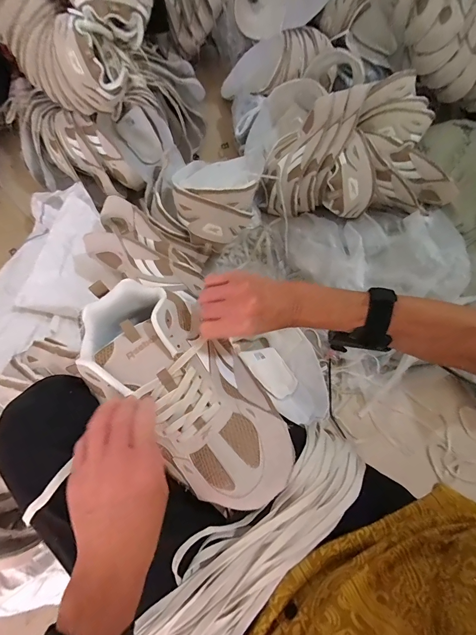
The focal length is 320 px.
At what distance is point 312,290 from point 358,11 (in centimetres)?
89.5

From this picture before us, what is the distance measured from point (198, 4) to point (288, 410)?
41.26 inches

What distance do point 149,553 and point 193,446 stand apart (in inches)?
3.63

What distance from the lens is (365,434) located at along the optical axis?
0.689 metres

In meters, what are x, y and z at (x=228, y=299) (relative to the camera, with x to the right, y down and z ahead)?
(-0.009, -0.018, 0.314)

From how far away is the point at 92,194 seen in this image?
803mm

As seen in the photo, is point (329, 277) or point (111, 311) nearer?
point (111, 311)

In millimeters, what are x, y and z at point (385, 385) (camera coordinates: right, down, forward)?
(323, 148, 704)

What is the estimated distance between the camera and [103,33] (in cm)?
61.3

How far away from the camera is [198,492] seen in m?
0.326

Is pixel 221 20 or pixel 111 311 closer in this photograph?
pixel 111 311

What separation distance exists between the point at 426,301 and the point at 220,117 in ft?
2.912

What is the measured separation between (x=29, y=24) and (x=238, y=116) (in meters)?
0.474

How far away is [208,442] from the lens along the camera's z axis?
12.07 inches

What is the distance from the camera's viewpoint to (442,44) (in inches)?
30.98

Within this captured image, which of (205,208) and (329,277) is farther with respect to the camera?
(329,277)

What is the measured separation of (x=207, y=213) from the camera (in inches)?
24.61

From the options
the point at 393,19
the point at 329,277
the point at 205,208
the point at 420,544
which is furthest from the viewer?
the point at 393,19

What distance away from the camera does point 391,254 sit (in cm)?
67.8

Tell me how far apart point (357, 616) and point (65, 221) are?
0.789m

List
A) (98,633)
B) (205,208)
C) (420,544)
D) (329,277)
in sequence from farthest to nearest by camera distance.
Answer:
1. (329,277)
2. (205,208)
3. (420,544)
4. (98,633)

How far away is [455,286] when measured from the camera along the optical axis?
62.3 centimetres

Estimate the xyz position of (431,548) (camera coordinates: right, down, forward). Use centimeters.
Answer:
(17.4, 20.7, 28.9)
